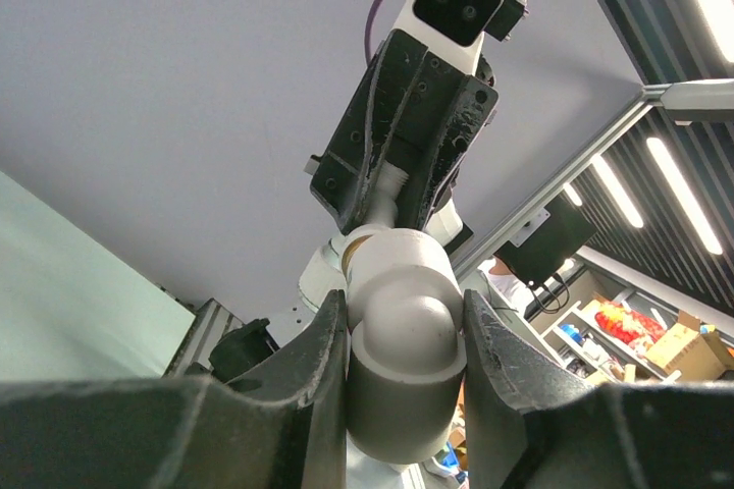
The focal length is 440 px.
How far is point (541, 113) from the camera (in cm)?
86.0
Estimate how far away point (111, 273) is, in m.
0.641
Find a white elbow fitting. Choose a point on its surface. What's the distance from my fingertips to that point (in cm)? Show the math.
Where the fingertips would meet: pixel (414, 297), depth ~ 14.9 cm
White elbow fitting: pixel (408, 356), depth ~ 11.4 cm
Forward = object depth - fingertip depth = 11.4 - 14.9 = -3.5 cm
Right of the fingertips ~ -0.1 cm
Down from the fingertips ~ 1.1 cm
Distance = sqrt(forward**2 + right**2 + down**2) = sqrt((-3.5)**2 + (-0.1)**2 + 1.1**2) = 3.7 cm
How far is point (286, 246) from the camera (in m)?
0.825
